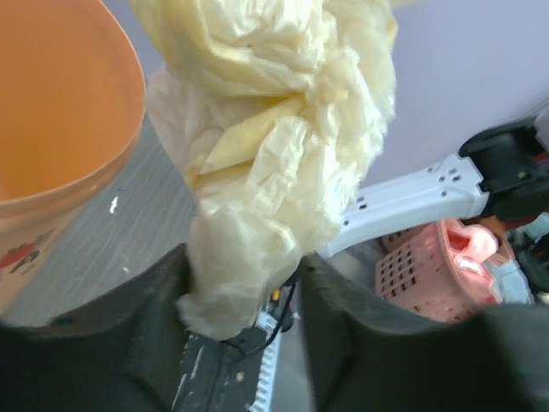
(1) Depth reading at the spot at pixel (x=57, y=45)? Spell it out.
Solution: twenty-six centimetres
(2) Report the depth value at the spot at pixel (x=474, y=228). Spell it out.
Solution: sixty-seven centimetres
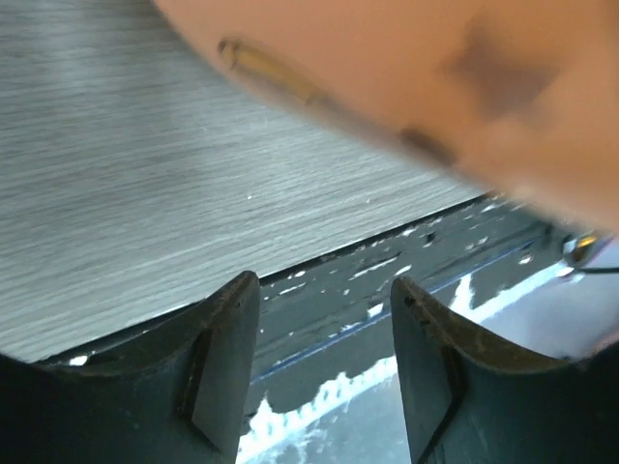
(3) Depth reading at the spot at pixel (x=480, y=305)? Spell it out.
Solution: thirty-seven centimetres
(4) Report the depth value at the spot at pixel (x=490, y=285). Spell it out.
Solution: thirty-six centimetres
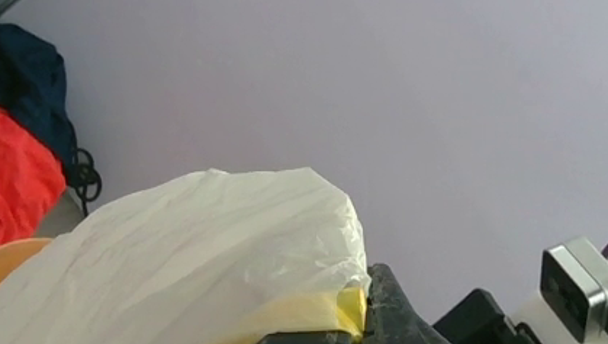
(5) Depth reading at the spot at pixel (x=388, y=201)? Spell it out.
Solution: ninety centimetres
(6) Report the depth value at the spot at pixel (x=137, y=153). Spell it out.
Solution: ninety-seven centimetres
